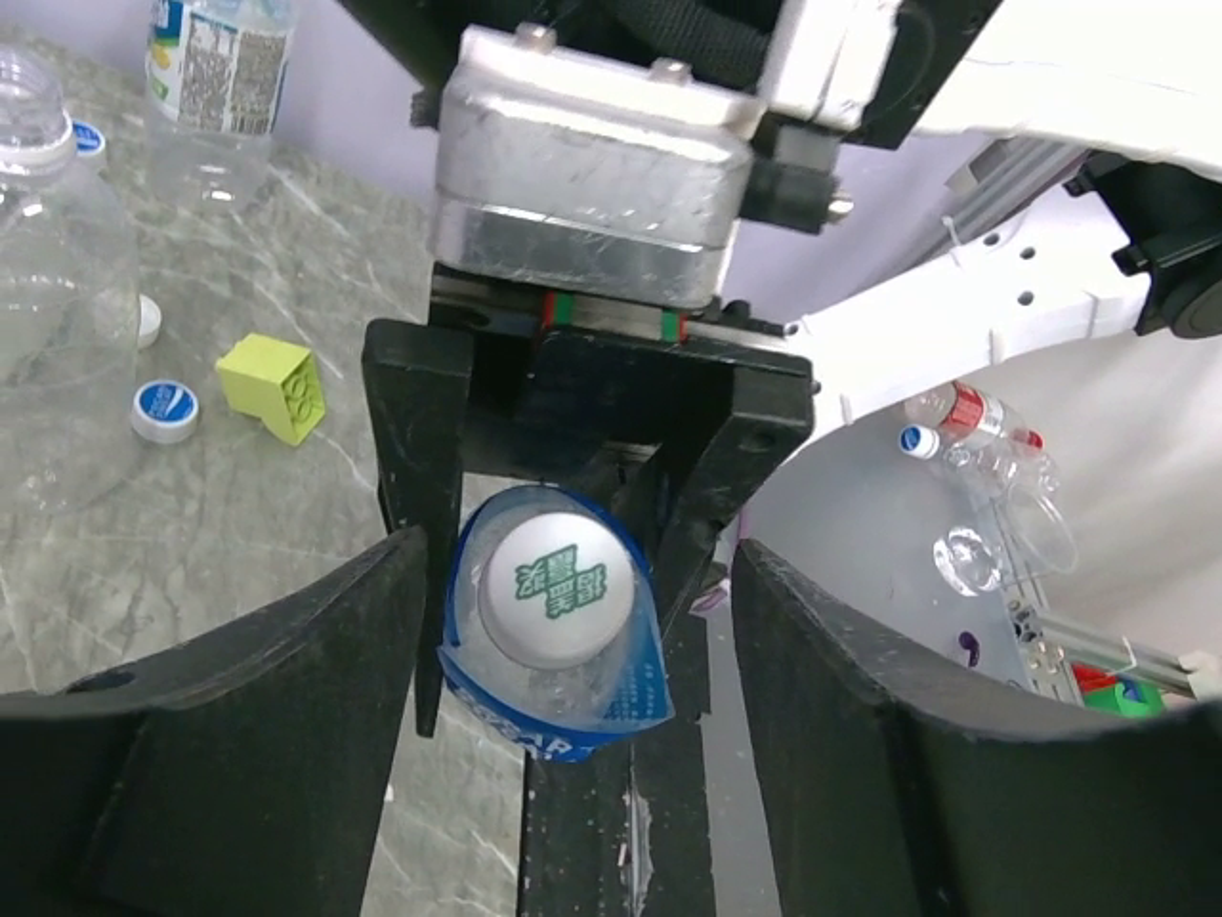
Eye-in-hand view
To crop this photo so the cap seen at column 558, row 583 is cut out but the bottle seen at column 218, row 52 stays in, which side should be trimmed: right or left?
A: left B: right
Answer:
B: right
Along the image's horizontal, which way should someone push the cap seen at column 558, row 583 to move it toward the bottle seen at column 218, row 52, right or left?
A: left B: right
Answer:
A: left
